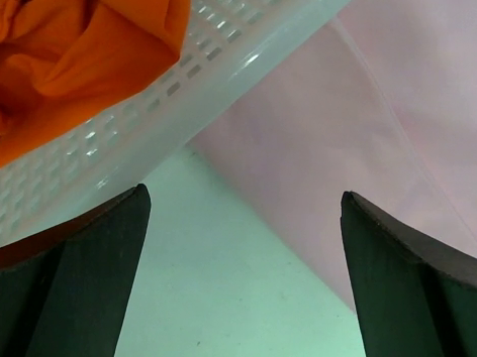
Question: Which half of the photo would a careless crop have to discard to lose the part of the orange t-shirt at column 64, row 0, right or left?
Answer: left

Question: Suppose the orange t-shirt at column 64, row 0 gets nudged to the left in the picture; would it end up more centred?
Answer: no

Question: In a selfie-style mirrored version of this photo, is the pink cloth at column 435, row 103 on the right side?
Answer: no

